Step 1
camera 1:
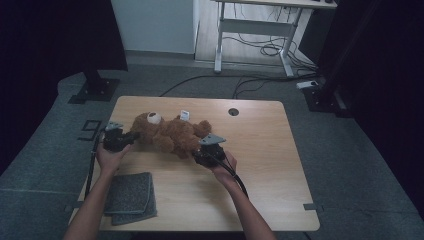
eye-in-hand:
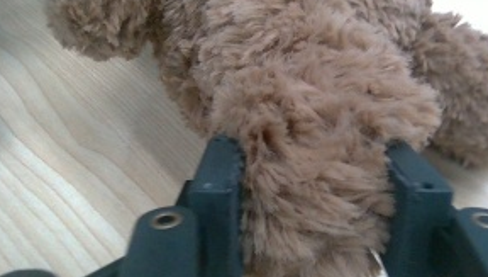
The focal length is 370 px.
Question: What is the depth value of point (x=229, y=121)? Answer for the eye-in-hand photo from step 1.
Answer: ~9.3 centimeters

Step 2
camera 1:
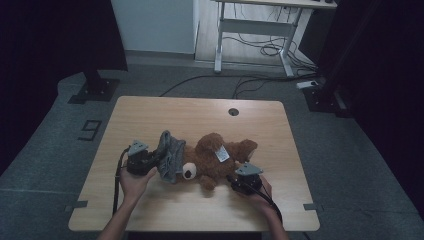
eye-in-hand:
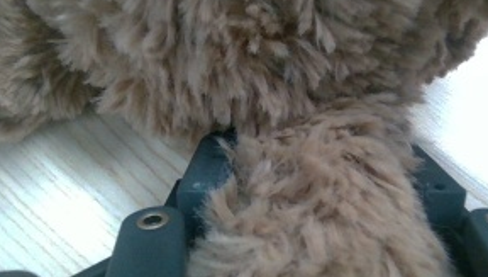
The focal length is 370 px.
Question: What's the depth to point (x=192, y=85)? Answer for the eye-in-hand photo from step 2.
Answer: ~8.6 centimeters

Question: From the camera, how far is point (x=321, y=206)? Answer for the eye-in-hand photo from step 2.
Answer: ~6.8 centimeters

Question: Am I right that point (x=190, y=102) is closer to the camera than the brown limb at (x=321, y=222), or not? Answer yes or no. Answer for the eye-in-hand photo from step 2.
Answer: No

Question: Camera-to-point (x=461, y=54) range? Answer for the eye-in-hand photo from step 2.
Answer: ~8.4 centimeters

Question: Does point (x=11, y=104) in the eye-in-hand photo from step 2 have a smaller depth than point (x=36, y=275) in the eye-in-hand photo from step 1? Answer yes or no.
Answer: No

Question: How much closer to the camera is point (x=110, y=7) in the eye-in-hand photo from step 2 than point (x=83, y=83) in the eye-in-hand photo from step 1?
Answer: 16.2 centimeters

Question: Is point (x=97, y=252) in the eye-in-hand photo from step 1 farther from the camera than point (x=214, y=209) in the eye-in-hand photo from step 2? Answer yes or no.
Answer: Yes

